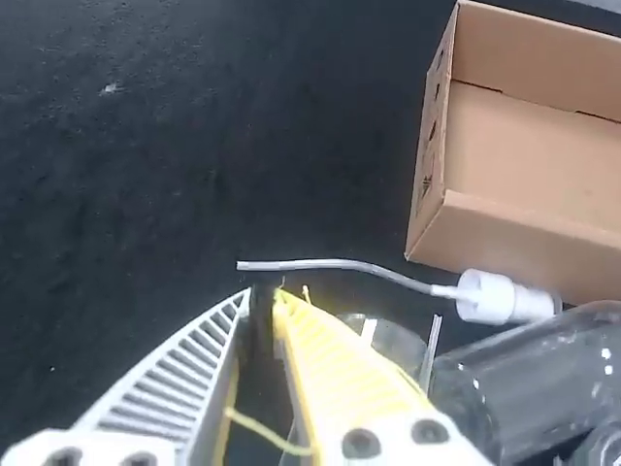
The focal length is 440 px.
In the real scene, point (453, 122) and point (213, 197) are separated by 15.8 cm, point to point.
Point (530, 48) sits 27.0 cm from the camera.
The camera is separated from point (345, 294) by 21.8 cm.
In camera coordinates, point (247, 248) has a depth of 22.7 cm.
Subtracting the depth of point (126, 444) from that of point (453, 122) gives 21.1 cm.
